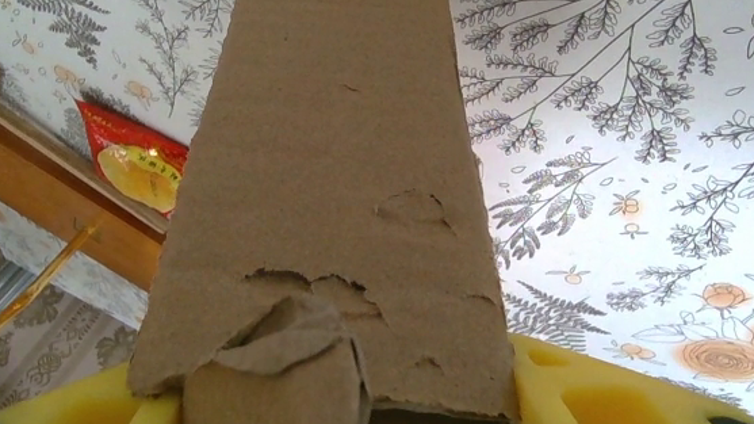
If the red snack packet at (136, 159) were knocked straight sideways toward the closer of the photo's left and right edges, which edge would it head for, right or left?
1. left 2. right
1
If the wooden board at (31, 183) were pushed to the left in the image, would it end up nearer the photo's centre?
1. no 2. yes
1
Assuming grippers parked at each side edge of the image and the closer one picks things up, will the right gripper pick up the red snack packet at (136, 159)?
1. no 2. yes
1
